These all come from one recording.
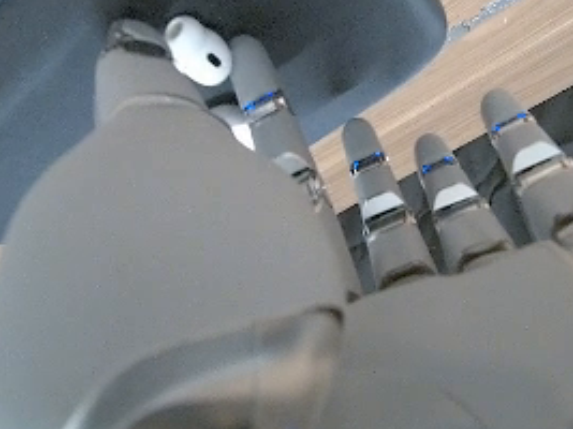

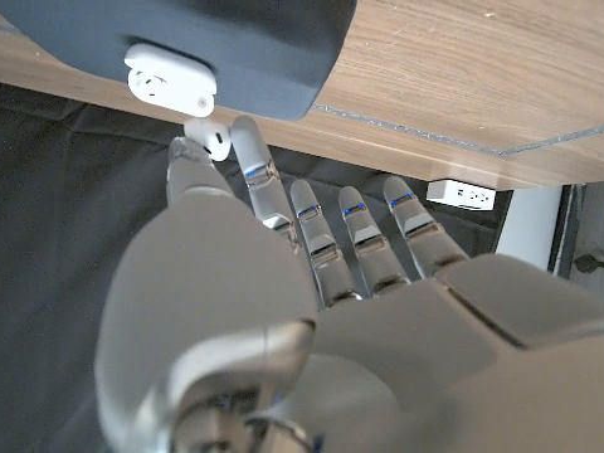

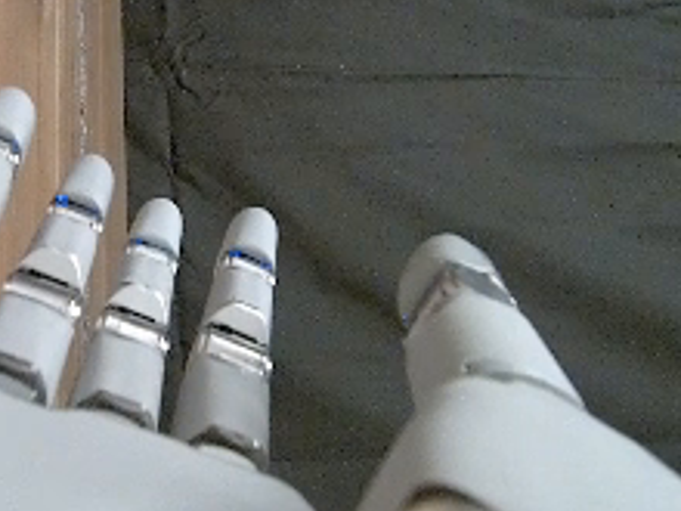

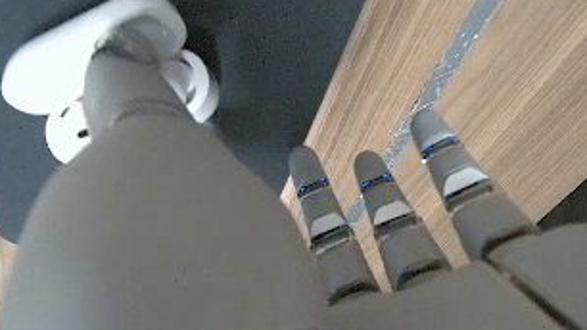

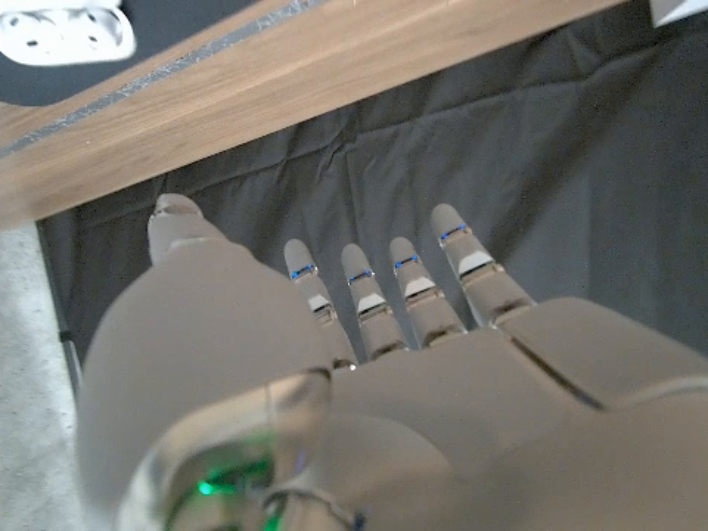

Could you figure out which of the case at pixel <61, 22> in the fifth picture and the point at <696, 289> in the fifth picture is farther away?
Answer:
The point at <696, 289> in the fifth picture.
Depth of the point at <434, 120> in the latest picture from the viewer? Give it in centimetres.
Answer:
58.2cm.
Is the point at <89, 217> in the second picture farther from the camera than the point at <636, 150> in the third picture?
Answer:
No.
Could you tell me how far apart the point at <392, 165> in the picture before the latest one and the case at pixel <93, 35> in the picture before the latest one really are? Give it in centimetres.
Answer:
27.9cm.
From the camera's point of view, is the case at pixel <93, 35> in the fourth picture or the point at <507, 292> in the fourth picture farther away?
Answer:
The case at pixel <93, 35> in the fourth picture.
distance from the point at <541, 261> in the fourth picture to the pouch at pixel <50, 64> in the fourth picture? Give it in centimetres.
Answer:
14.5cm.
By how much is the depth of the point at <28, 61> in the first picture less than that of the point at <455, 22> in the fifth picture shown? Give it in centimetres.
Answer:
28.7cm.
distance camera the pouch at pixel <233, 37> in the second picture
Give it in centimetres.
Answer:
16.8cm.
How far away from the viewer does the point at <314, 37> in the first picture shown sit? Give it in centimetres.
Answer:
17.0cm.
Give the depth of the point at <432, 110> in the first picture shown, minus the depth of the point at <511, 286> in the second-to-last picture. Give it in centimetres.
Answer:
38.8cm.
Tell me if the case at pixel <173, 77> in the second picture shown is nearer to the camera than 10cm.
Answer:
No.
